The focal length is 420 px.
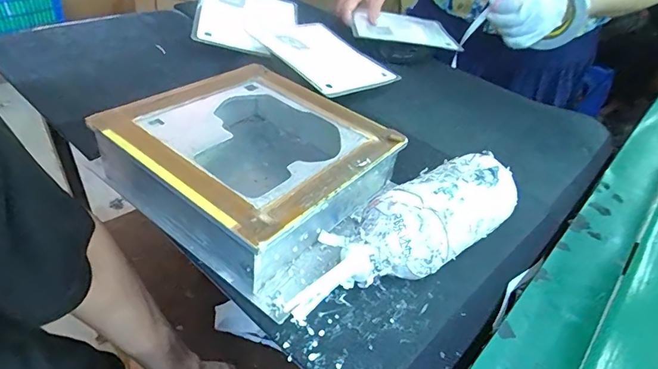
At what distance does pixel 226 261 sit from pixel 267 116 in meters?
0.226

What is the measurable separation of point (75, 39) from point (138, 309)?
410 millimetres

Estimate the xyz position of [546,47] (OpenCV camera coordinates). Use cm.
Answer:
(33.1, -20.9, 64.0)

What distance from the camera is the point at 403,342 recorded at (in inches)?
11.79

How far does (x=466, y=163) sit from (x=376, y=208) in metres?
0.102

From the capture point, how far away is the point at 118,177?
37.6 centimetres

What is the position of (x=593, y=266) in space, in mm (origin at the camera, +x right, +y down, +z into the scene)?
(218, 67, 345)

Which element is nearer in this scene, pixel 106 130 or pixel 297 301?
pixel 297 301

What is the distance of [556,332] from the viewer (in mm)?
295

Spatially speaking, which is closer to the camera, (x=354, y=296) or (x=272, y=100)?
(x=354, y=296)

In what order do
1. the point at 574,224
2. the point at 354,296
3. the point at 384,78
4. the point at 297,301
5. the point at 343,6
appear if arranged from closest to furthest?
the point at 297,301 < the point at 354,296 < the point at 574,224 < the point at 384,78 < the point at 343,6

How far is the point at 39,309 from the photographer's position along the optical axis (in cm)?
30.1

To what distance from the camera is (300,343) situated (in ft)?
0.951

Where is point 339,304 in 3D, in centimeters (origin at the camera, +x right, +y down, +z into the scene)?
(0.8, 9.1, 31.8)

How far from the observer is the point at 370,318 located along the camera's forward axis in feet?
1.021

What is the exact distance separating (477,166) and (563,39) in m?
0.402

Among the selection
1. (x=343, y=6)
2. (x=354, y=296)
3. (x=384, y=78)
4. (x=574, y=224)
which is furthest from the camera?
(x=343, y=6)

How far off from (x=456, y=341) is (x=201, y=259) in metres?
0.206

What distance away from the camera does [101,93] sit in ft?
1.584

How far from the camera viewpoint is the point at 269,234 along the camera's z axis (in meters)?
0.284

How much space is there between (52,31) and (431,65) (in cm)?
57.7

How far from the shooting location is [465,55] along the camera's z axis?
86.0cm

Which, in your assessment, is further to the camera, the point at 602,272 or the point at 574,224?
the point at 574,224
